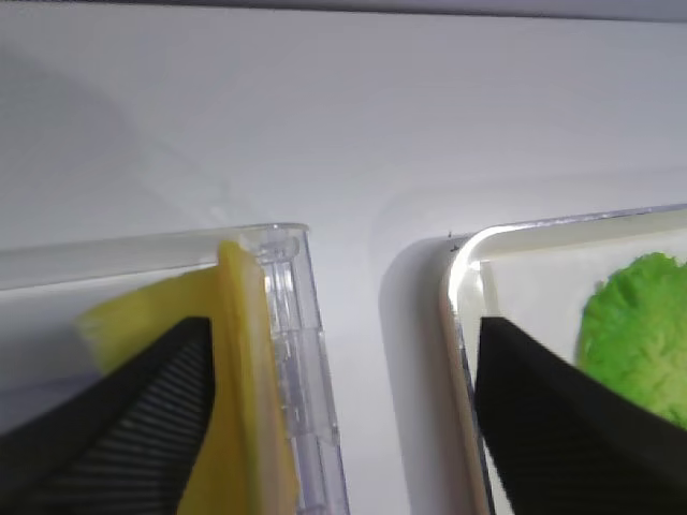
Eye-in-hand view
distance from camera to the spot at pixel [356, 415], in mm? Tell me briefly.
About 210 mm from the camera.
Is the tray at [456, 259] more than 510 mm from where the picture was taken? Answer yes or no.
no
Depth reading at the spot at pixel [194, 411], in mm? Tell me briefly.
It's 108 mm away.
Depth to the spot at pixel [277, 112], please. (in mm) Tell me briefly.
Somewhere near 222 mm.
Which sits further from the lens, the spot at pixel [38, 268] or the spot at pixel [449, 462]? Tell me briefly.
My answer is the spot at pixel [449, 462].
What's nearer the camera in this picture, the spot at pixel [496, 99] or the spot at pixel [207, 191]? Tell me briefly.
The spot at pixel [207, 191] is closest.
